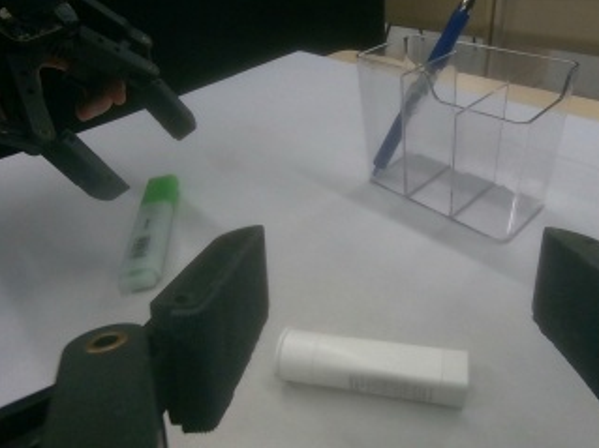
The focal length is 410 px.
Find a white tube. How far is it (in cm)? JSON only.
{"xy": [370, 366], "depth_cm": 18.3}
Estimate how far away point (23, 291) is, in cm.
26.7
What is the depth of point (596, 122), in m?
0.382
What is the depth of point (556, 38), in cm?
150.2
